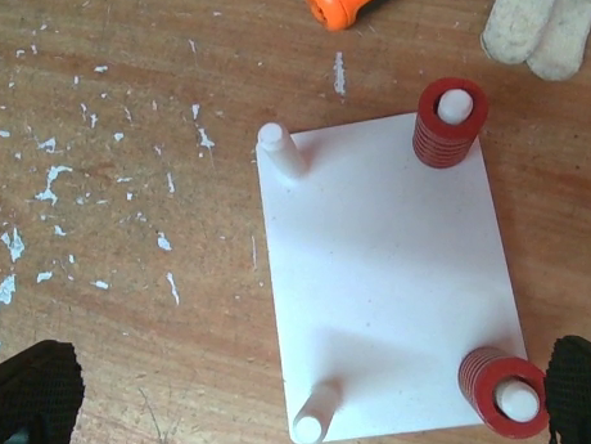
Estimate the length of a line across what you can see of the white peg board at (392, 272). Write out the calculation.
Physical span ≈ 15.8 cm
Opposite edges: (375, 120), (411, 431)
Span in pixels = √((411 − 375)² + (431 − 120)²) = 313 px
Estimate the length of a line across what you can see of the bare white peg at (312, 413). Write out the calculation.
Physical span ≈ 1.2 cm
Opposite edges: (303, 408), (330, 422)
Span in pixels = √((330 − 303)² + (422 − 408)²) = 30 px
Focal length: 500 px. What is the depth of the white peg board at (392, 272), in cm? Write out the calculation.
Depth = focal length × physical span / span in pixels = 500 × 15.8 / 313 = 25.2 cm
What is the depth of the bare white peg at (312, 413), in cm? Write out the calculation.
Depth = focal length × physical span / span in pixels = 500 × 1.2 / 30 = 20.0 cm
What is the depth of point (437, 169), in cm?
26.4
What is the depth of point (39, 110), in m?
0.323
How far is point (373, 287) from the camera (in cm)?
25.6
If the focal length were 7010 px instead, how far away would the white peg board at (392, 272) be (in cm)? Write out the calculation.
Depth = focal length × physical span / span in pixels = 7010 × 15.8 / 313 = 353.9 cm
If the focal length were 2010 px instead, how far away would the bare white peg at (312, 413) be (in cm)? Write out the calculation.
Depth = focal length × physical span / span in pixels = 2010 × 1.2 / 30 = 80.4 cm
